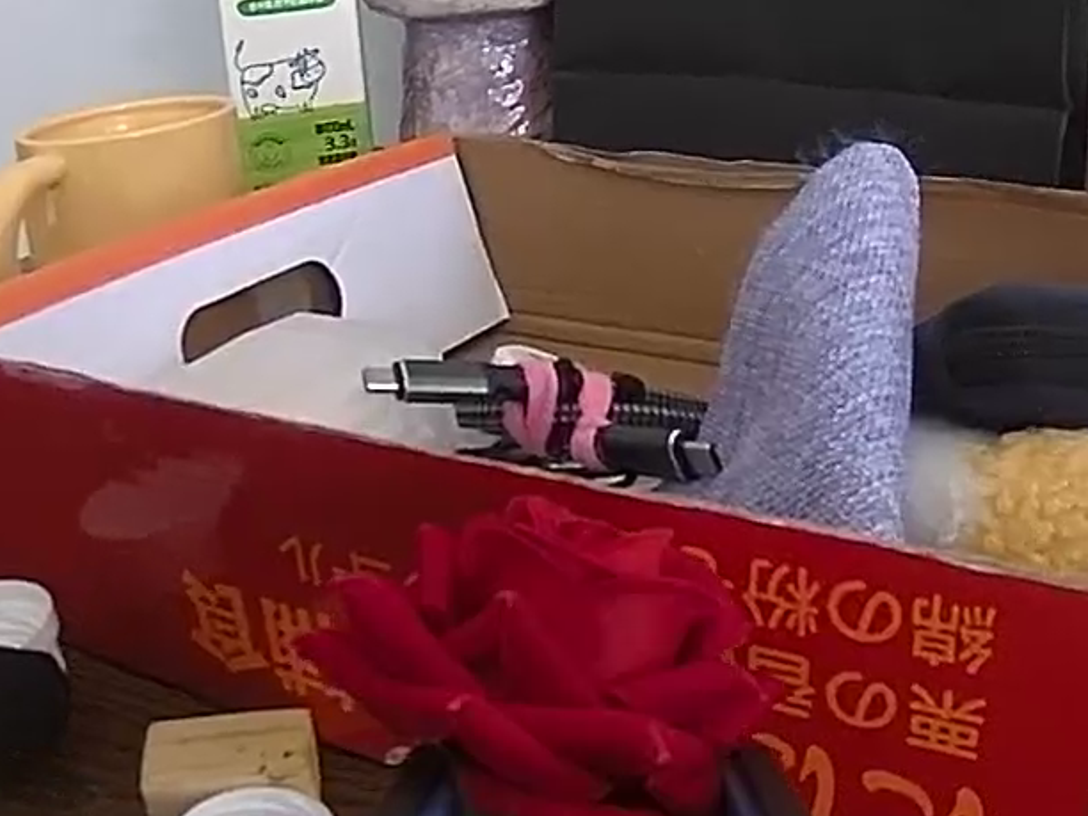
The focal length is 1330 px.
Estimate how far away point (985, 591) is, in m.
0.162
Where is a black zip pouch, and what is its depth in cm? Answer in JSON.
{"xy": [1008, 358], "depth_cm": 23.2}
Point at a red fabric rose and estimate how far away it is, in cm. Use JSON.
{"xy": [553, 646], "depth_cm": 13.3}
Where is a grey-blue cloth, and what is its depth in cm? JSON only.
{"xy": [811, 413], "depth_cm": 22.9}
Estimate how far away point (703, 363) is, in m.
0.426
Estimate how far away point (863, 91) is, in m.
0.574
